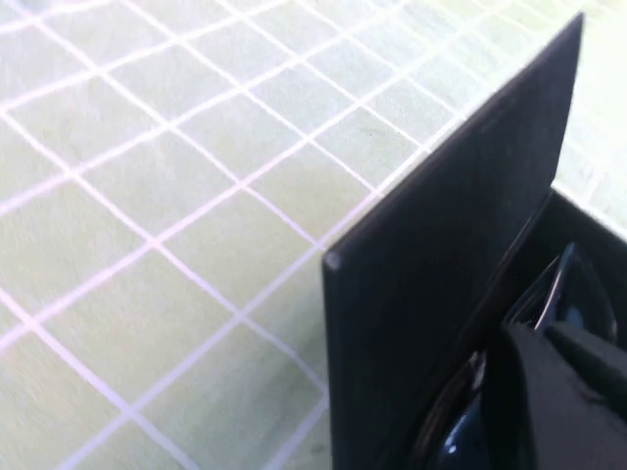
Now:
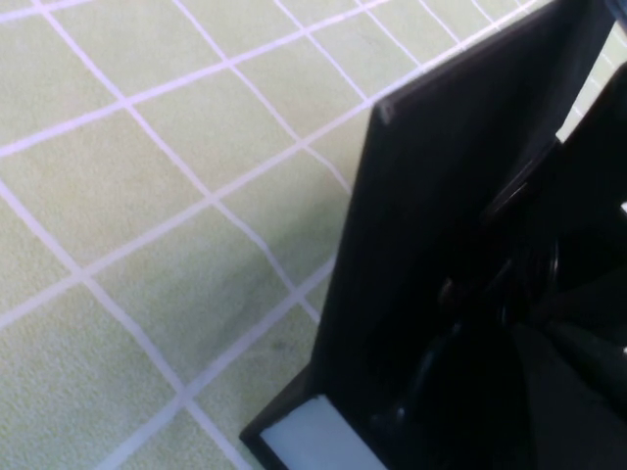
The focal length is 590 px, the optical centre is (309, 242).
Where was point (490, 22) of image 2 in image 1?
[484, 84]
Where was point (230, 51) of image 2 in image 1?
[242, 173]
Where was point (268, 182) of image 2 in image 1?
[290, 289]
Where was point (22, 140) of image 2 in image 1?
[67, 296]
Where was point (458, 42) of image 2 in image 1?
[455, 113]
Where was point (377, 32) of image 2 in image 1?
[377, 123]
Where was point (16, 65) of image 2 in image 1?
[56, 228]
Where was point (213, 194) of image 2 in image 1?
[241, 311]
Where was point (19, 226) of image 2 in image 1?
[72, 376]
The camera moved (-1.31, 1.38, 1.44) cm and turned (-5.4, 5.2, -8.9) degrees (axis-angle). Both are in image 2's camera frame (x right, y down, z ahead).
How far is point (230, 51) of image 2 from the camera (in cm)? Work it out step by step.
In image 1: (242, 173)
Lens distortion: small
With the camera's turn undone = (242, 173) rotated by (5.4, -5.2, 8.9) degrees = (202, 101)
Parallax in y = 101 - 51 = 50 px
Pixels from centre = 101 - 242 = -141 px
Depth = (focal length * move down - pixels from centre * move ahead) / parallax = (590 * 1.38 - (-141) * 1.44) / 50 = (814.2 - (-203.04)) / 50 = 1017.24 / 50 = 20.3 cm
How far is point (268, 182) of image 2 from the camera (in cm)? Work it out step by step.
In image 1: (290, 289)
Lens distortion: small
With the camera's turn undone = (290, 289) rotated by (5.4, -5.2, 8.9) degrees = (234, 226)
Parallax in y = 226 - 182 = 44 px
Pixels from centre = 226 - 242 = -16 px
Depth = (focal length * move down - pixels from centre * move ahead) / parallax = (590 * 1.38 - (-16) * 1.44) / 44 = (814.2 - (-23.04)) / 44 = 837.24 / 44 = 19.0 cm
